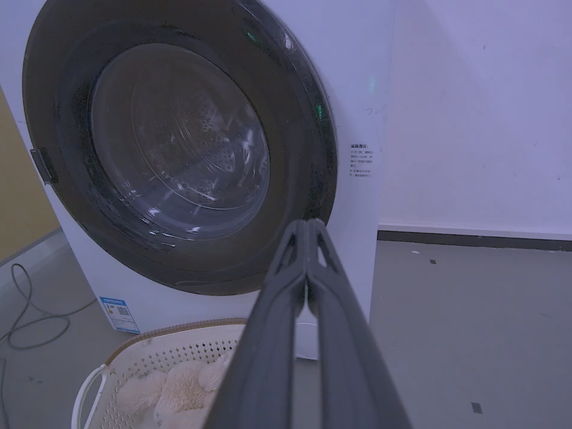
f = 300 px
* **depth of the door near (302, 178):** 39.0 cm.
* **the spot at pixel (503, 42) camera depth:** 67.9 cm.
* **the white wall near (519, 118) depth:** 74.5 cm.
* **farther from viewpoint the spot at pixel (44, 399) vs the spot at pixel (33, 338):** The spot at pixel (33, 338).
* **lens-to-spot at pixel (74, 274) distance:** 100.9 cm.
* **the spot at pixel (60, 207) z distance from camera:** 56.9 cm.
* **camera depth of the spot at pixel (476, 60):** 71.3 cm.
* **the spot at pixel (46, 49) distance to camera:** 38.7 cm.
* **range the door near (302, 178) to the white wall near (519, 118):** 73.4 cm.
